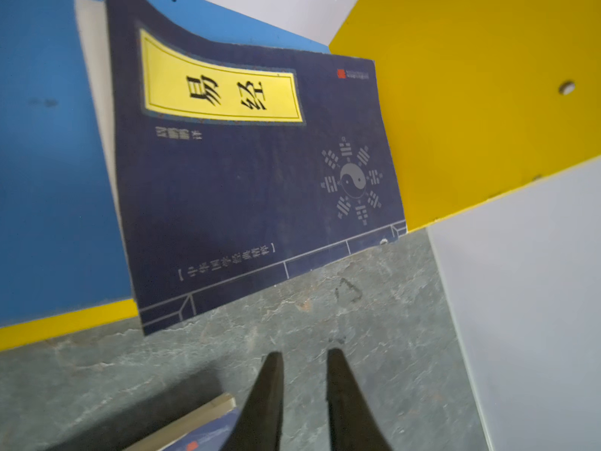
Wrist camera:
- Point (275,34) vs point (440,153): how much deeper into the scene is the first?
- 0.044 metres
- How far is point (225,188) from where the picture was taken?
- 0.132 metres
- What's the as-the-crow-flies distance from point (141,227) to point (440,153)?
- 0.191 metres
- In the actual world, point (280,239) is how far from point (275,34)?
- 0.189 metres
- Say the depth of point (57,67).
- 0.128 metres
